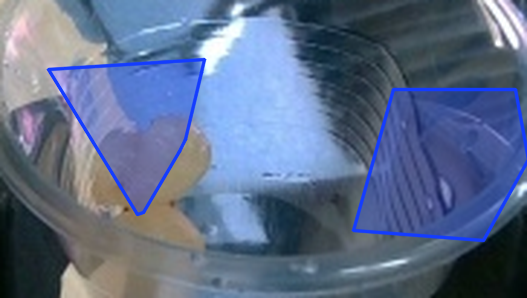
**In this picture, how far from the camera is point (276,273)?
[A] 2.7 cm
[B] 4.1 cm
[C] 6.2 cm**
C

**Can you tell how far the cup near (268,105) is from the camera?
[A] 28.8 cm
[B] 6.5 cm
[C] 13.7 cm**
C

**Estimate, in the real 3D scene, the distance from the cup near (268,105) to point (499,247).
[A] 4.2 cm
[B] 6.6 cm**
B

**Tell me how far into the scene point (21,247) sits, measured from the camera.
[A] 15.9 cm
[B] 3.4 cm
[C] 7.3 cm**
C

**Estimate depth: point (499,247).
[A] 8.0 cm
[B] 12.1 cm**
A

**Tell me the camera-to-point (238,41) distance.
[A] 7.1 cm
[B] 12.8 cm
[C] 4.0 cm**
B

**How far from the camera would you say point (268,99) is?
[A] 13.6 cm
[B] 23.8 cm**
A

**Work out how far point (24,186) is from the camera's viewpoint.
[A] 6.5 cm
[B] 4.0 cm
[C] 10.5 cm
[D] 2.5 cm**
A

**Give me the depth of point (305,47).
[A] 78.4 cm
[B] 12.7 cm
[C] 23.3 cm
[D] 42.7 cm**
B

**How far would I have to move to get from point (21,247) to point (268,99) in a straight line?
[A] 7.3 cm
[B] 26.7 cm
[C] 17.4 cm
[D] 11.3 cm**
A

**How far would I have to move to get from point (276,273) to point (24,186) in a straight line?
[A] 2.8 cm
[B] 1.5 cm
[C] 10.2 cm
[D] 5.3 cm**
A

